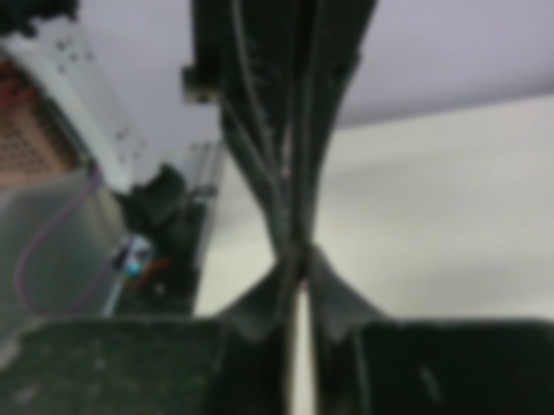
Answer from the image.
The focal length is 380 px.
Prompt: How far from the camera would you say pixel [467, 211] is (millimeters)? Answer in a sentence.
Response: The camera is separated from pixel [467, 211] by 529 mm.

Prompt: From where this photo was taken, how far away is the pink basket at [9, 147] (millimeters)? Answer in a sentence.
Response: From where the picture was taken, the pink basket at [9, 147] is about 809 mm away.

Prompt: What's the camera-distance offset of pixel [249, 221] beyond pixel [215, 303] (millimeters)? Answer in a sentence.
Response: Pixel [249, 221] sits deeper in the scene than pixel [215, 303], by 109 mm.

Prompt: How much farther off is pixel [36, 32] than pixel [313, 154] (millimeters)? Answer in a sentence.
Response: The distance from the camera to pixel [36, 32] exceeds that to pixel [313, 154] by 221 mm.

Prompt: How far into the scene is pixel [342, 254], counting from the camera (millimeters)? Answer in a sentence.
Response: From where the picture was taken, pixel [342, 254] is about 523 mm away.

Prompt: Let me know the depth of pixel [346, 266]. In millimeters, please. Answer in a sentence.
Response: Seen from the camera, pixel [346, 266] lies at a depth of 505 mm.

